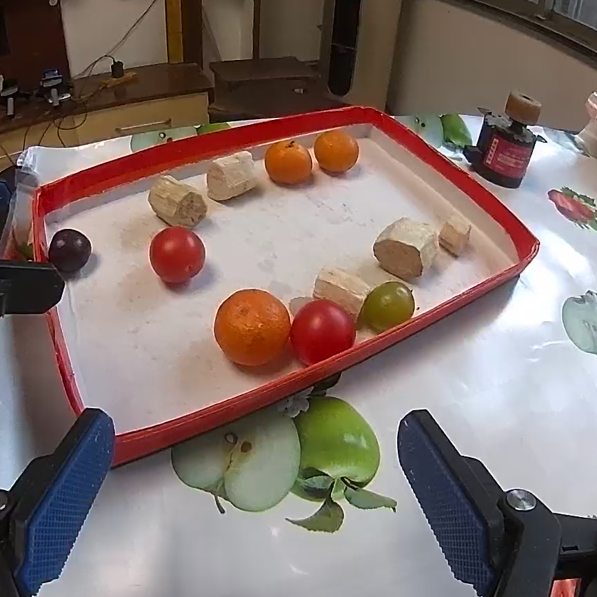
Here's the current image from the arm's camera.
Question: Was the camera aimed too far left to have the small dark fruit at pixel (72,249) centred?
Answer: no

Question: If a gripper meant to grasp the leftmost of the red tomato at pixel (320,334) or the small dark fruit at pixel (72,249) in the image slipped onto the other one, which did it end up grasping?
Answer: the red tomato

